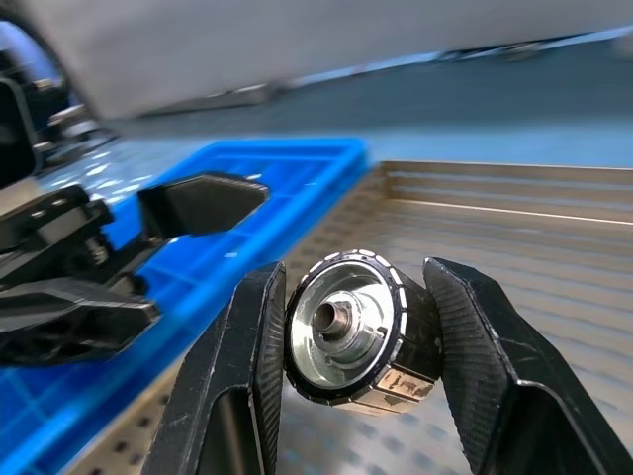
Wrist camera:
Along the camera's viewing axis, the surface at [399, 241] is 0.299 m out.
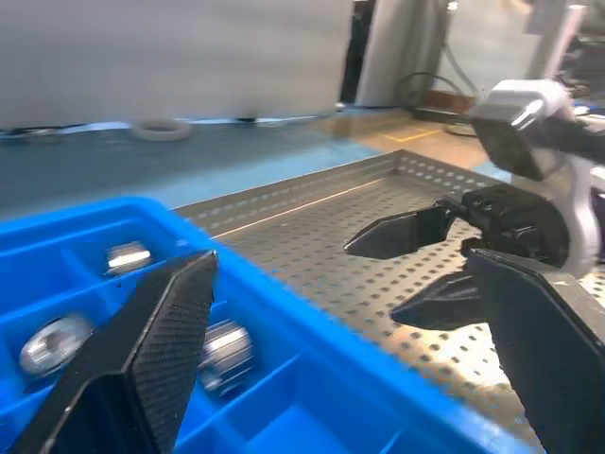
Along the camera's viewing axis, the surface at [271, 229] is 0.379 m out.
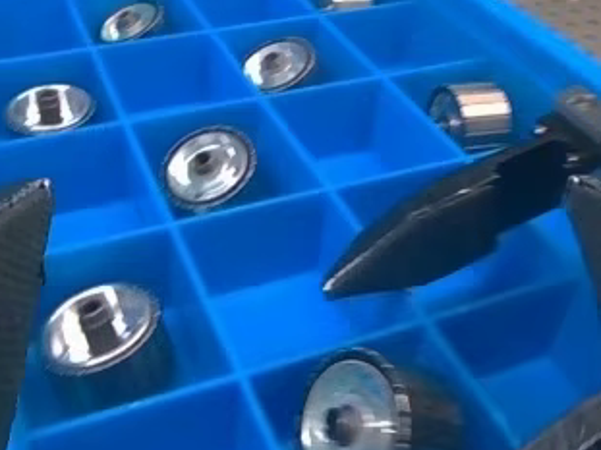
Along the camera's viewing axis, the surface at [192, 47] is 0.314 m out.
